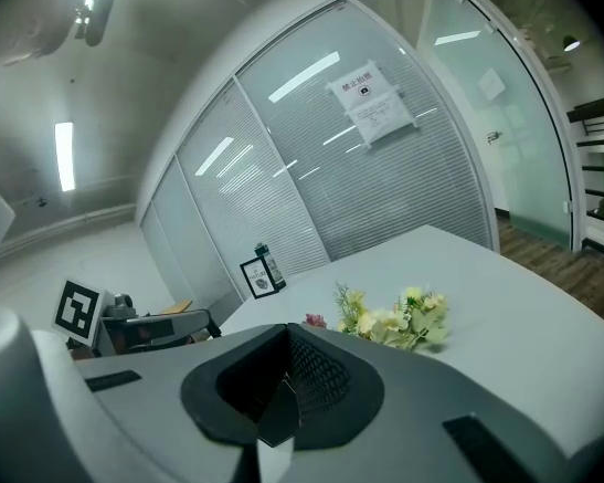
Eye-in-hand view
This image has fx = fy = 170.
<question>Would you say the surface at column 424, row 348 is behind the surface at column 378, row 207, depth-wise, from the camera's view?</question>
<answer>No</answer>
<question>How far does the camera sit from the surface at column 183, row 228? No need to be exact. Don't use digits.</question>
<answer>One thousand eight hundred sixteen millimetres</answer>
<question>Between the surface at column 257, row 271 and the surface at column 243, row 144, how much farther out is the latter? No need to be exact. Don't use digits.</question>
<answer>Three hundred fifty-nine millimetres</answer>
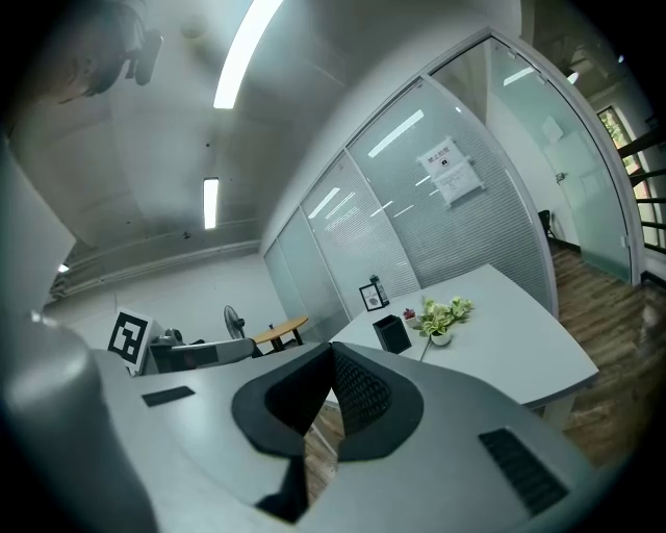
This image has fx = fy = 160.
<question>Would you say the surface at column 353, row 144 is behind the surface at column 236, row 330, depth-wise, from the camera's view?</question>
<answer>No</answer>
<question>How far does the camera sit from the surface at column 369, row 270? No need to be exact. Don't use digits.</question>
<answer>One thousand seven hundred thirty-nine millimetres</answer>
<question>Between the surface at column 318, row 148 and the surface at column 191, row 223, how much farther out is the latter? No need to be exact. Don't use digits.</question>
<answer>One thousand one hundred forty-seven millimetres</answer>
